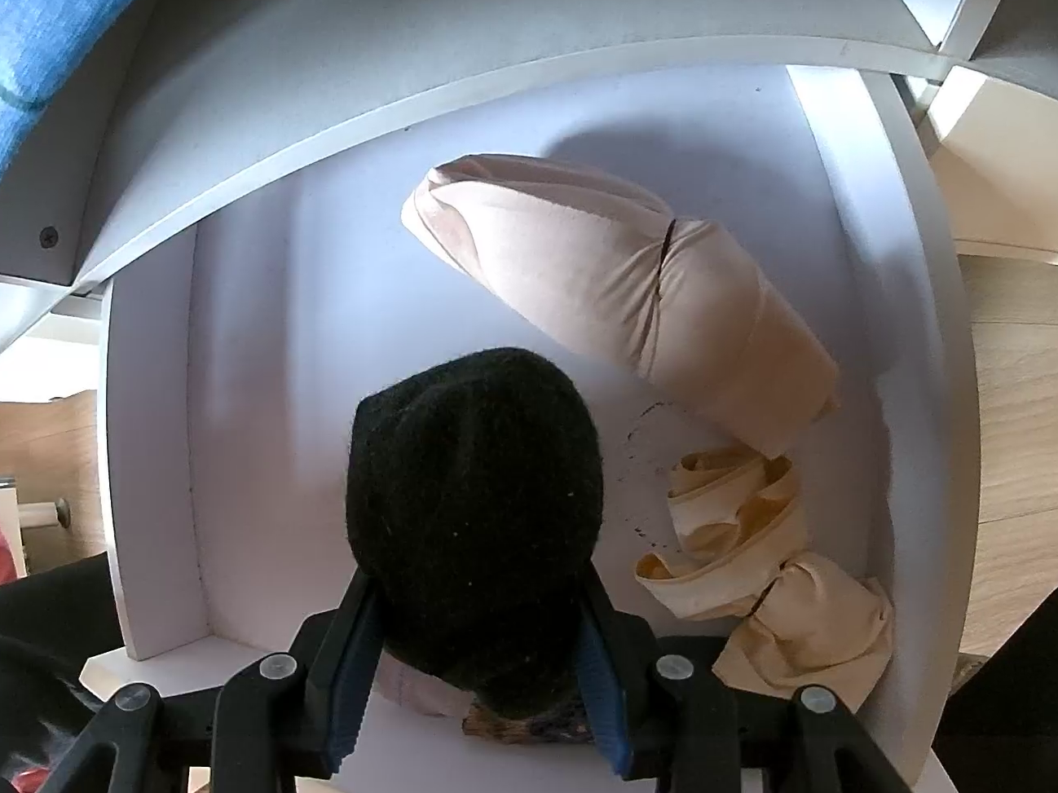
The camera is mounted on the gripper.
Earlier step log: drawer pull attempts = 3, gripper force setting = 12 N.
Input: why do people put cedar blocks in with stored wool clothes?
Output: Cedar's scent is used to help keep moths away from the wool.
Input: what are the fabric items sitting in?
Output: They're in an open white drawer.
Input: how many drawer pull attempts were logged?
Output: 3 attempts
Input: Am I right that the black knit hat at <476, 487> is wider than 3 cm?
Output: yes
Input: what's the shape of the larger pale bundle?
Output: It's a long, rounded roll pinched in by a dark band.
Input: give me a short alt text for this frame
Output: Gripper holding dark fabric item over open drawer
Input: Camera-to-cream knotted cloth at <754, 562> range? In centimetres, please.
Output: 16.0
